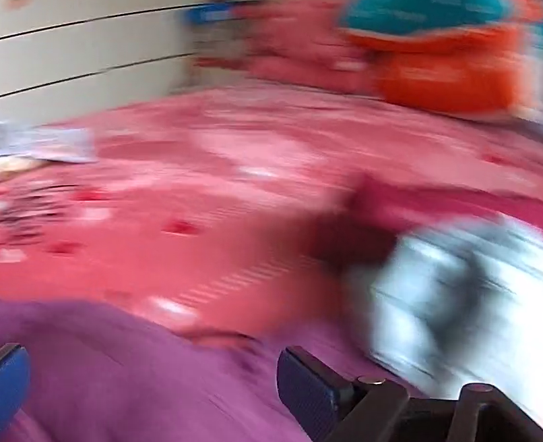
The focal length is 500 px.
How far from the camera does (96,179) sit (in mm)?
1002

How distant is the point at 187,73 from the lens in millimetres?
2757

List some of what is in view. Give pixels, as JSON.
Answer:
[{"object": "coat", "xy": [129, 393]}, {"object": "light blue jacket", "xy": [479, 298]}, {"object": "dark red garment", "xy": [520, 212]}]

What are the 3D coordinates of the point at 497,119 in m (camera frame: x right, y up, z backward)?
(0.601, 0.264, -1.206)

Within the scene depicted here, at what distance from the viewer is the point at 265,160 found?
1.089 meters

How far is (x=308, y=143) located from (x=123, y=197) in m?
0.487

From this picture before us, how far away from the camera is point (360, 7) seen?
1.458 metres

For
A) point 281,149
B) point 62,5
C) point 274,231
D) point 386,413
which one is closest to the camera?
point 386,413

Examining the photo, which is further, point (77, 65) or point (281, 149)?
point (77, 65)

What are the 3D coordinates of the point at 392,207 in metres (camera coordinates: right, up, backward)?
(0.116, 0.013, -0.469)

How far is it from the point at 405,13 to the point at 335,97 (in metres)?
0.464

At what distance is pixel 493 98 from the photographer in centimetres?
117.8

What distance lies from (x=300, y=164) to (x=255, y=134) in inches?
10.37

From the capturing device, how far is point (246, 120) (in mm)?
1424

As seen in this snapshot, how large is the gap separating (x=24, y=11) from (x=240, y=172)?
1.880 metres

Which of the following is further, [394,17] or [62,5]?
[62,5]

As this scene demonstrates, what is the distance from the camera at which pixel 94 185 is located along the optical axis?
967 mm

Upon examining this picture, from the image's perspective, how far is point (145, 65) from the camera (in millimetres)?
2695
